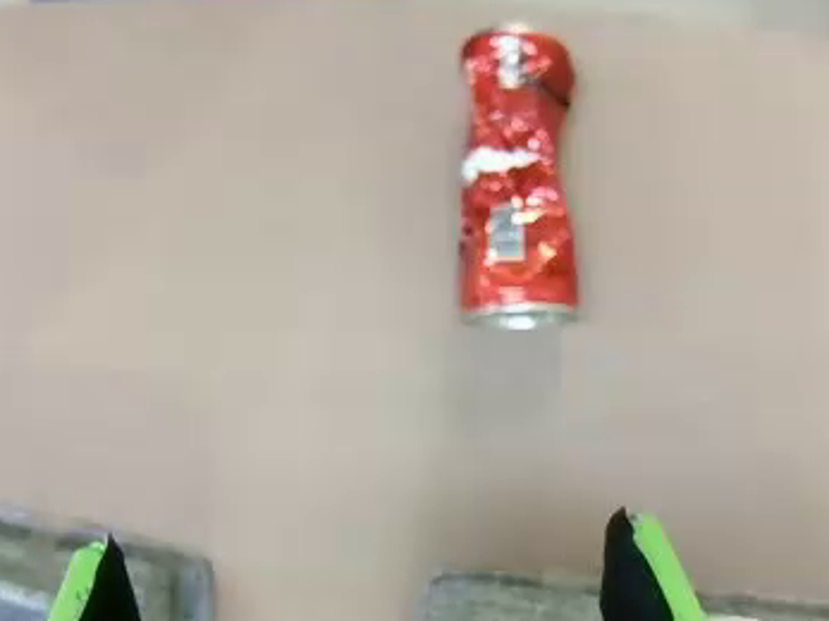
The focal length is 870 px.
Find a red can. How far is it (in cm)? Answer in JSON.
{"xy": [522, 204], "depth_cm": 34.9}
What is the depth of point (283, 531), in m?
0.407
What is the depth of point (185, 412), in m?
0.425
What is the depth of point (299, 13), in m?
0.431
